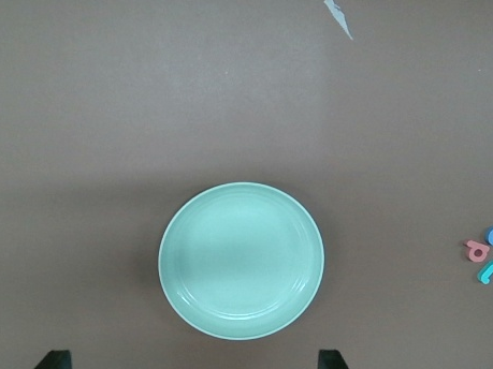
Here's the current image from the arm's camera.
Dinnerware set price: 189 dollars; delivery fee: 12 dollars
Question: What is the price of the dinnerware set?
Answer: 189 dollars

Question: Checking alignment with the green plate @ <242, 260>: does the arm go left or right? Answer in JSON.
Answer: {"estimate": "right"}

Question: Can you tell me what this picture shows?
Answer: A mint-green dish sits on a plain grey-brown surface, with a few small colourful pieces at the right edge and two dark gripper tips at the bottom.

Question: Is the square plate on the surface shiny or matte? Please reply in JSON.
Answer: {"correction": "The plate is round, not square", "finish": "shiny"}

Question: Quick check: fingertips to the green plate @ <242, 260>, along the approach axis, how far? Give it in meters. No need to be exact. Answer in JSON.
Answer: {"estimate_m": 0.35}

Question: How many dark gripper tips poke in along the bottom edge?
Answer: Two gripper tips

